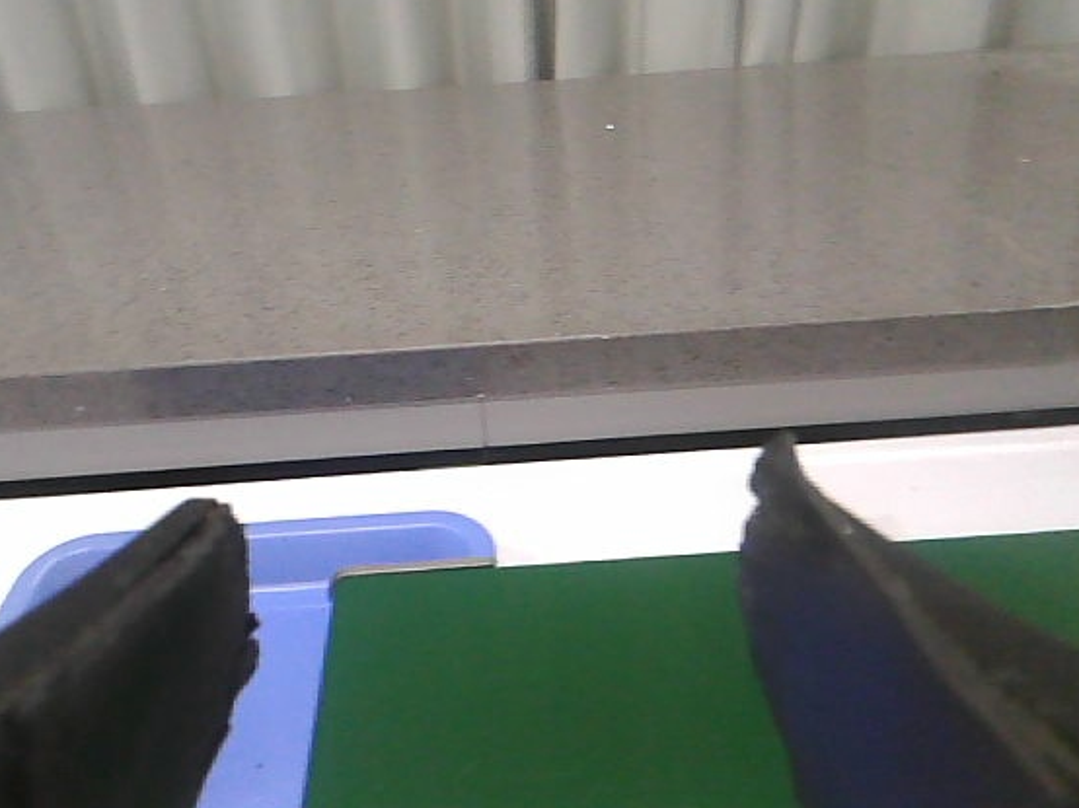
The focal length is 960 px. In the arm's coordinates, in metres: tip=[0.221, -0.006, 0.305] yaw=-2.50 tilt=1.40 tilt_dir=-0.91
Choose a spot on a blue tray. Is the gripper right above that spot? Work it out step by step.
Blue tray: pixel (256, 781)
Going straight down, the gripper lands: below the image
Offset right in the image ≈ -0.112 m
Offset up in the image ≈ 0.190 m
Image right, in the arm's axes = (cos(yaw), sin(yaw)) = (cos(-2.50), sin(-2.50)) = (-0.801, -0.598)
Image up, in the arm's axes = (-sin(yaw), cos(yaw)) = (0.598, -0.801)
Move = offset right × image right + offset up × image up = -0.112 × (-0.801, -0.598) + 0.190 × (0.598, -0.801) = (0.203, -0.085) m
New position = tip + move = (0.221, -0.006) + (0.203, -0.085) = (0.424, -0.091) m
Distance to move = √(0.203² + (-0.085)²) = 0.220 m
Lined up (within 0.02 m)? 0.220 ≥ 0.02, so no
